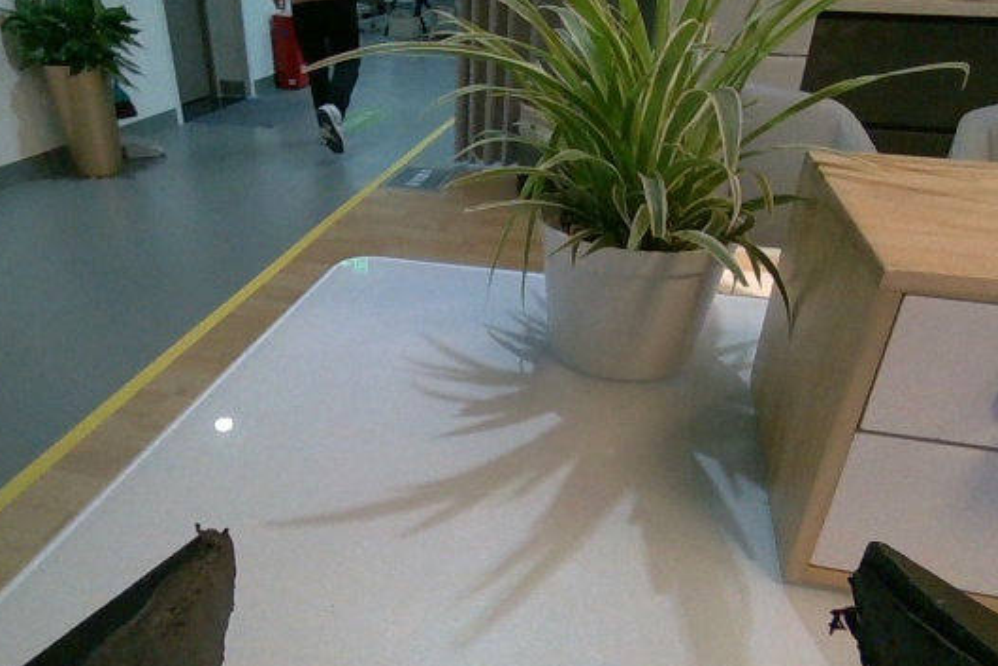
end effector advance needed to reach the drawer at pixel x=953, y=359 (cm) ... 26.1
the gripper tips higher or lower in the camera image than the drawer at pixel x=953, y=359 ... lower
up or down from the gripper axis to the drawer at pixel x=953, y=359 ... down
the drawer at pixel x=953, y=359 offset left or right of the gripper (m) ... right by 0.237
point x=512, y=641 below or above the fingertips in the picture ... below
